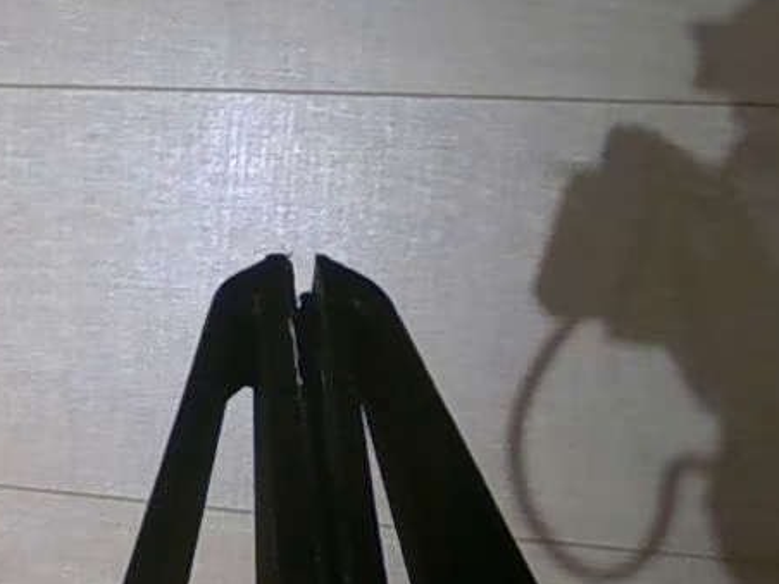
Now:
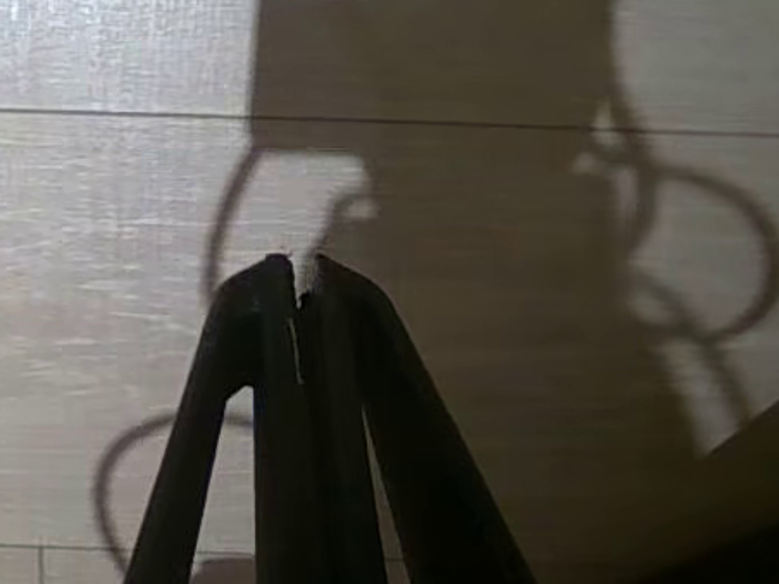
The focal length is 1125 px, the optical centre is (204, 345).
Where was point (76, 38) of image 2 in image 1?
[105, 442]
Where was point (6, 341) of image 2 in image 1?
out of view
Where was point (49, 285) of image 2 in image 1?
out of view
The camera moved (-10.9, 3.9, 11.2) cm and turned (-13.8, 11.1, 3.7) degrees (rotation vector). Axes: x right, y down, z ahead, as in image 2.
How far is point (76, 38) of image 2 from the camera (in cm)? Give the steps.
In image 1: (105, 442)
Lens distortion: small
With the camera's turn undone = (105, 442) rotated by (13.8, -11.1, -3.7) degrees = (-126, 181)
Shift in x = -126 - 76 = -202 px
Pixels from centre = -126 - 204 = -330 px
Depth = (focal length * move right - pixels from centre * move ahead) / shift = (1125 * (-10.9) - (-330) * 11.2) / (-202) = (-12262.5 - (-3696)) / (-202) = -8566.5 / (-202) = 42.4 cm
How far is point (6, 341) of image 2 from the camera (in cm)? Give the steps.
In image 1: out of view, so can't triangulate
Estimated depth ~ 47.5 cm
